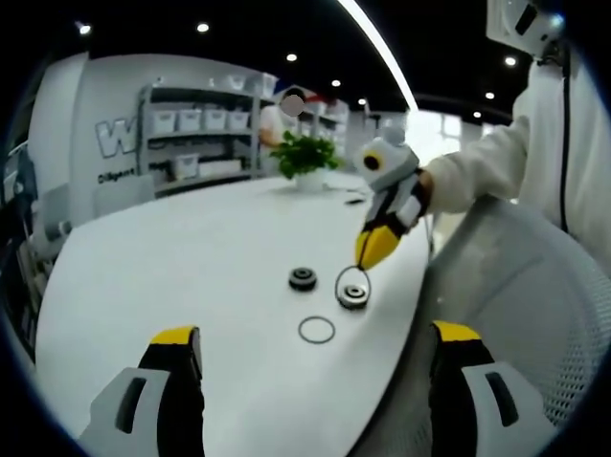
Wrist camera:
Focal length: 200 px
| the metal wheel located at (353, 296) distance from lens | 26 centimetres. |
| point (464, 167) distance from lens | 24 centimetres. |
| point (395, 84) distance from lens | 355 centimetres. |
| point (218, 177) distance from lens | 240 centimetres. |
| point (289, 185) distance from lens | 120 centimetres. |
